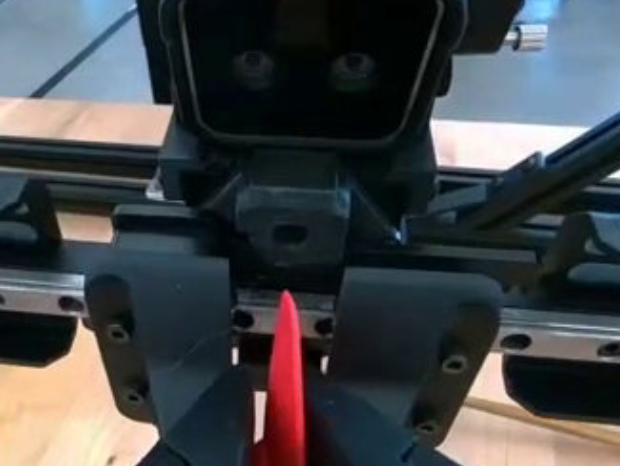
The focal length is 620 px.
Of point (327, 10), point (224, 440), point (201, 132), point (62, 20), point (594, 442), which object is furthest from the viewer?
point (62, 20)

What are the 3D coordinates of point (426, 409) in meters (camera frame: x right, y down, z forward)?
(0.024, 0.037, 0.134)

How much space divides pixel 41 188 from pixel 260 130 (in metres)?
0.05

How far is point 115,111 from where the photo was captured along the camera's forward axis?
1.820 ft

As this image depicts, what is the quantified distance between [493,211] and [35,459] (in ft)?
0.95

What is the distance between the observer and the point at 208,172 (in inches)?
5.24

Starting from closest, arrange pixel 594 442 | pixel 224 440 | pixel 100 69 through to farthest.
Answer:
pixel 224 440, pixel 594 442, pixel 100 69

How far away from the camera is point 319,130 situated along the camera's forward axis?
0.435ft

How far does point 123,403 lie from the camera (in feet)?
0.46

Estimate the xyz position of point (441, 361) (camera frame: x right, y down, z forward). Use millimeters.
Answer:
(25, 25, 123)

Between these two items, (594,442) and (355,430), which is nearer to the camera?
(355,430)

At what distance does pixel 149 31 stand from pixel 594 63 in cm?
221.3

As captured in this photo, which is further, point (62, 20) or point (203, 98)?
point (62, 20)

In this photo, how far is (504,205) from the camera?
38.2 cm

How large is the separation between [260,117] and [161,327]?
47 millimetres

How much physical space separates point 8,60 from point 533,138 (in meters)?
2.98

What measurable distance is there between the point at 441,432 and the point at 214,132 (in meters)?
0.08

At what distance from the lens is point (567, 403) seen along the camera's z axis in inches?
6.25

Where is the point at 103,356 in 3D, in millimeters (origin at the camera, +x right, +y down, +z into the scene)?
(-45, 27, 130)

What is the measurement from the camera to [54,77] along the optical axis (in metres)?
2.68

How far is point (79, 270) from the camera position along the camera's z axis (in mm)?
137

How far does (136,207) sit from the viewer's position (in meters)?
0.13

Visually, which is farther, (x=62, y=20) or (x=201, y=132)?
(x=62, y=20)
